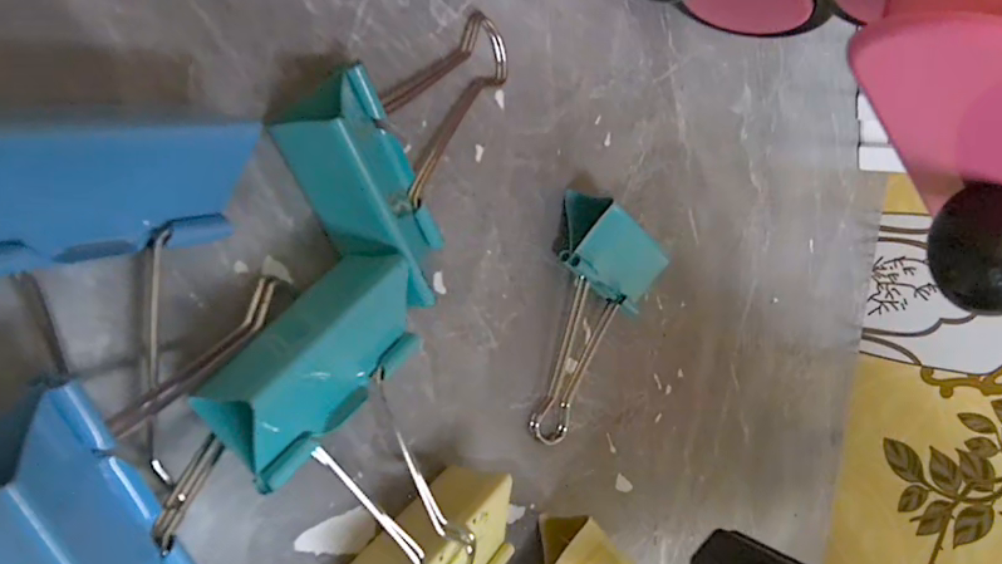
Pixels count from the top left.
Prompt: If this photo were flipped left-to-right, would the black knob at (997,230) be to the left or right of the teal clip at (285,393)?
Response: left

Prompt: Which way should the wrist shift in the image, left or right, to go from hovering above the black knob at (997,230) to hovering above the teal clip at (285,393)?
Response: left

